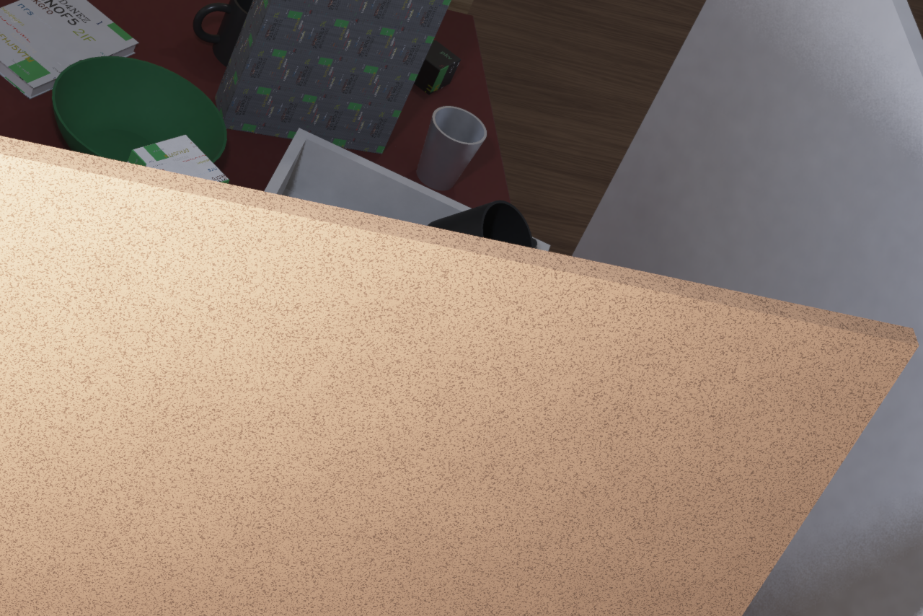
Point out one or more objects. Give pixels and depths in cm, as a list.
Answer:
- bowl [132,108]: 286.0 cm

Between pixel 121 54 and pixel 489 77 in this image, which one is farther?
pixel 489 77

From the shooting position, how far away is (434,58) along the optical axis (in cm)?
310.3

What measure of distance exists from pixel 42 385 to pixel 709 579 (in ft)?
2.006

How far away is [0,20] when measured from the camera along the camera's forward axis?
113.75 inches

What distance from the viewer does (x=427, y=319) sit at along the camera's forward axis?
2.005m

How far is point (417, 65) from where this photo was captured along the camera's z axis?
114.62 inches

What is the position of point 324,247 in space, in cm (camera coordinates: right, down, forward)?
(-10.1, -4.5, 194.3)

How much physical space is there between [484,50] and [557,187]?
36.7 cm

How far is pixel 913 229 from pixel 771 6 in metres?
0.521

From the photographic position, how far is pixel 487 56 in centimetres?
473.9

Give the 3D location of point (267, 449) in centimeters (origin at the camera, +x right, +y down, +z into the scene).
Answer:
(-15.4, 11.1, 208.0)

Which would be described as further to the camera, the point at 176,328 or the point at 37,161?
the point at 176,328

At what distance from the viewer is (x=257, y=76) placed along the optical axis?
2.878m

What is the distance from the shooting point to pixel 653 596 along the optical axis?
2259 millimetres

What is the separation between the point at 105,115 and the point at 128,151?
0.175 ft

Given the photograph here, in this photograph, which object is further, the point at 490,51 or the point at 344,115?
the point at 490,51

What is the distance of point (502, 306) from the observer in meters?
2.005
